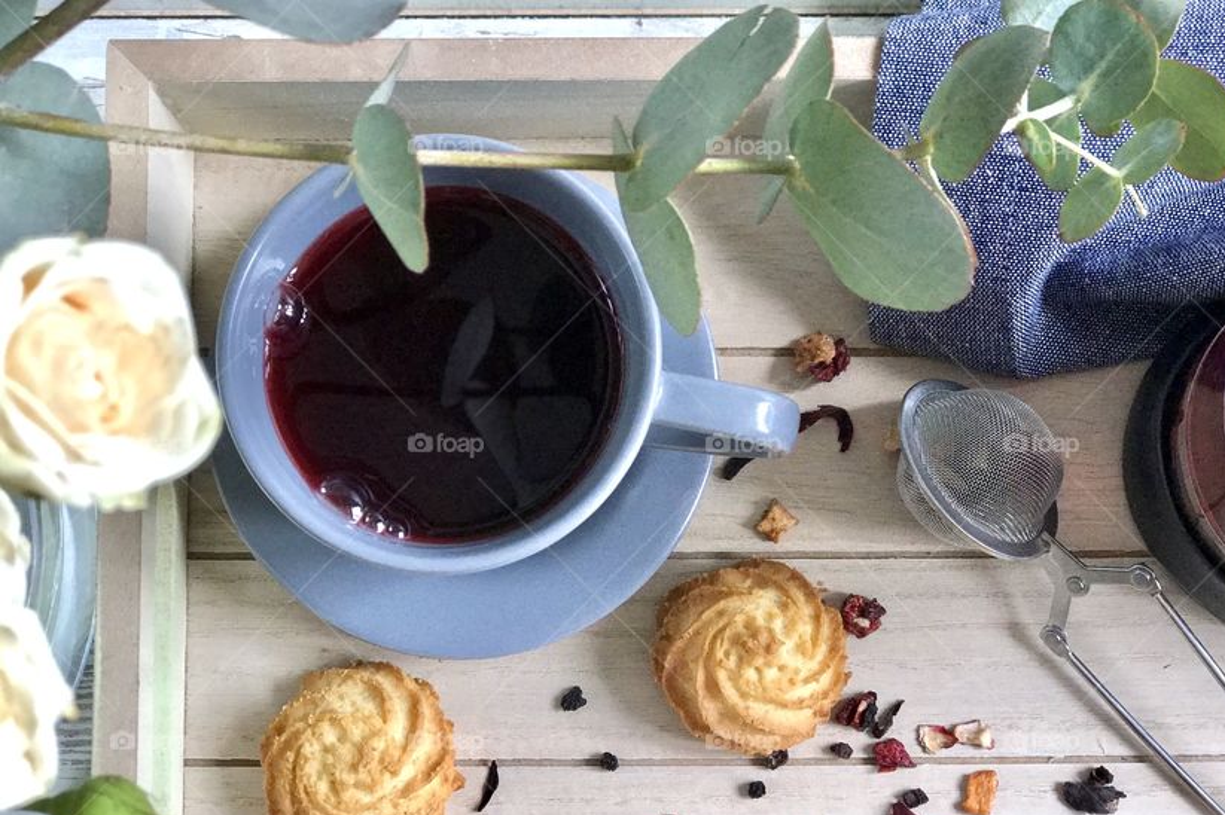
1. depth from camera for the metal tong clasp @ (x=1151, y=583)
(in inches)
19.8
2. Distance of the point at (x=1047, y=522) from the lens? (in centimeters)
51.0
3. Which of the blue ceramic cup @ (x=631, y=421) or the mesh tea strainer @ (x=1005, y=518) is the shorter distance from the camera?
blue ceramic cup
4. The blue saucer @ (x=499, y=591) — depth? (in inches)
19.1
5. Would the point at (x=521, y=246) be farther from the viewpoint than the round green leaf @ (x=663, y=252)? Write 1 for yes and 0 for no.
1
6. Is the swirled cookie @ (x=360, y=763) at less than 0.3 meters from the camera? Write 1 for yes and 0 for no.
0
